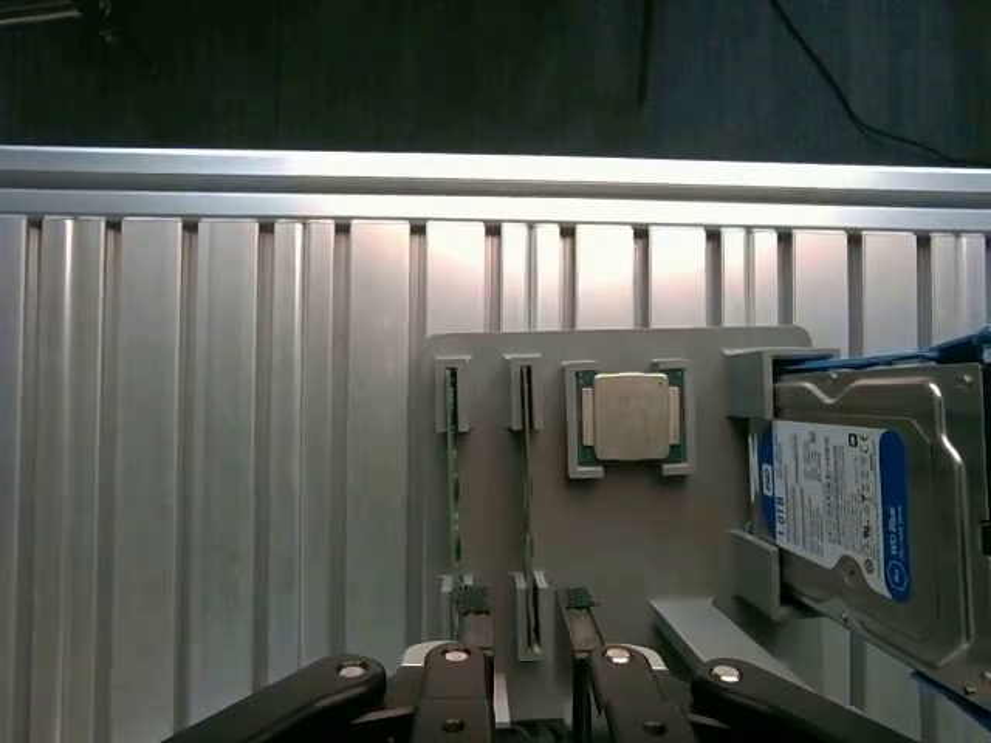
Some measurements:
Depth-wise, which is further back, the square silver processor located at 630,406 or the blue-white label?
The square silver processor
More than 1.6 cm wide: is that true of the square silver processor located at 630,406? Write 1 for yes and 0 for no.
1
